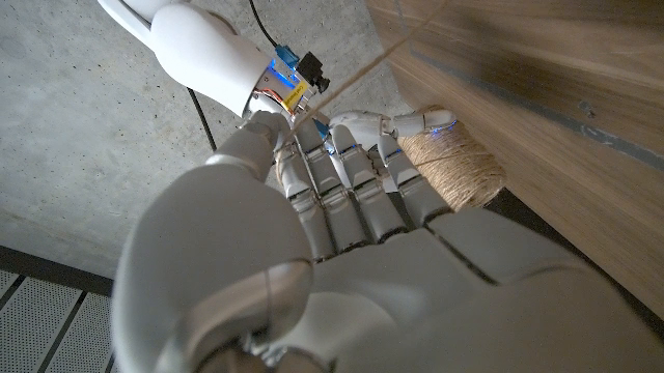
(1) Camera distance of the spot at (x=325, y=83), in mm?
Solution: Approx. 275 millimetres
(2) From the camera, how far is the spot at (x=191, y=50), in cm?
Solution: Approx. 21.9 centimetres
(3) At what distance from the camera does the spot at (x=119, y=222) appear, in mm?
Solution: Approx. 954 millimetres
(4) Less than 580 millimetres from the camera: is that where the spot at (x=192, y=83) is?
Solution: Yes
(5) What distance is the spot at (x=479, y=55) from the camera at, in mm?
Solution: Approx. 372 millimetres
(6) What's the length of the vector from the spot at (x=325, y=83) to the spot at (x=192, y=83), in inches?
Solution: Approx. 5.6 inches
